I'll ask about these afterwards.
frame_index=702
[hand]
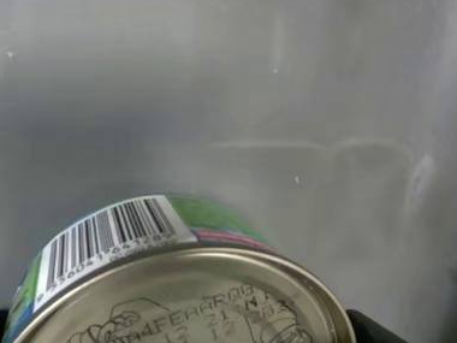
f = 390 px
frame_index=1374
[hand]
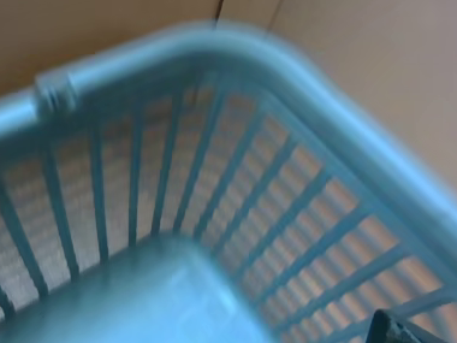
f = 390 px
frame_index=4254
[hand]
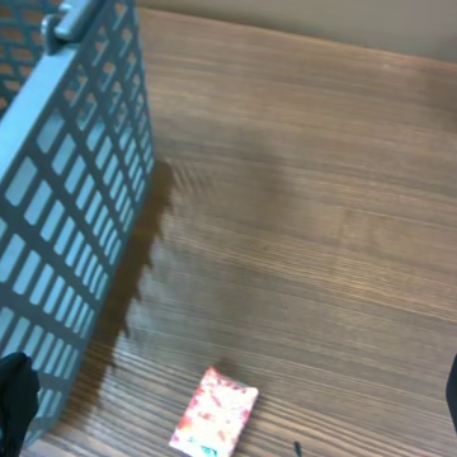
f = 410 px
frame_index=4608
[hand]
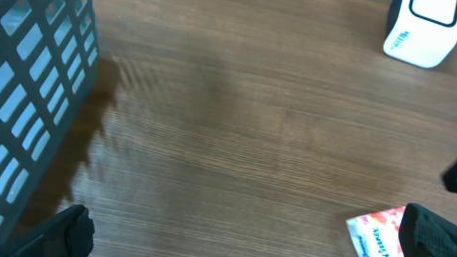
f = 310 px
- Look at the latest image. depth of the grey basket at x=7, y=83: 19.3 centimeters
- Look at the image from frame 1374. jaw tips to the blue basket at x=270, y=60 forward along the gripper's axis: 22.7 centimeters
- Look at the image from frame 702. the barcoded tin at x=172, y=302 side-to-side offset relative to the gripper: 0.1 centimeters to the right
